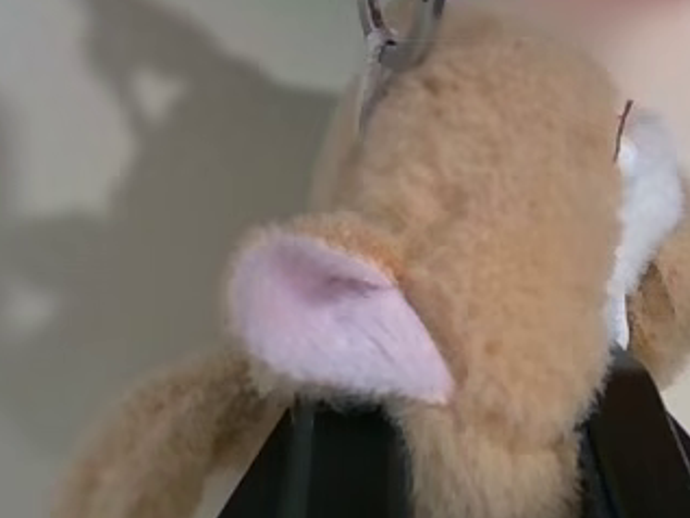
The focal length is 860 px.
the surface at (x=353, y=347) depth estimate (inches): 2.8
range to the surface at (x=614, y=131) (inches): 3.5
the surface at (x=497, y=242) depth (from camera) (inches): 3.0
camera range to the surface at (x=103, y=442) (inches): 3.4
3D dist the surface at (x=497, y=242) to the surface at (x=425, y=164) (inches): 0.4
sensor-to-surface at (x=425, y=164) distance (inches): 3.2
